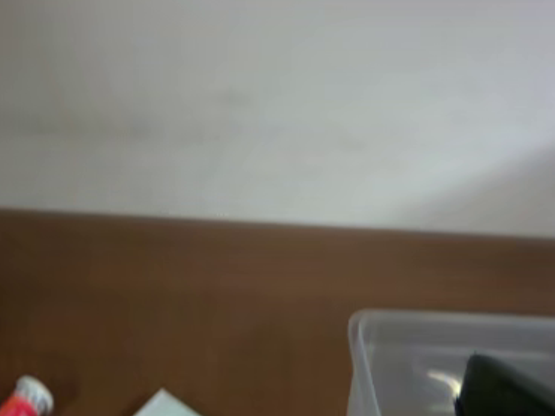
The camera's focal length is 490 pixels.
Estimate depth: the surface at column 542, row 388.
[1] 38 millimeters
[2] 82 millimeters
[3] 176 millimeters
[2]
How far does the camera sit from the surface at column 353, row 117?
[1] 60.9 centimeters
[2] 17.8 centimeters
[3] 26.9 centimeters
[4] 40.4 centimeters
[1]
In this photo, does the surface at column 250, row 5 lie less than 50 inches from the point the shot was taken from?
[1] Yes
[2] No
[1]
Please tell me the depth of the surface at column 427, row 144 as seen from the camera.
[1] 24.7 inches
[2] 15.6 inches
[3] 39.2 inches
[1]
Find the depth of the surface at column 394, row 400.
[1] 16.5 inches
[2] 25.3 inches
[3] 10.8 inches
[1]
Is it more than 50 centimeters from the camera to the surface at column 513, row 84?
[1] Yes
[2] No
[1]
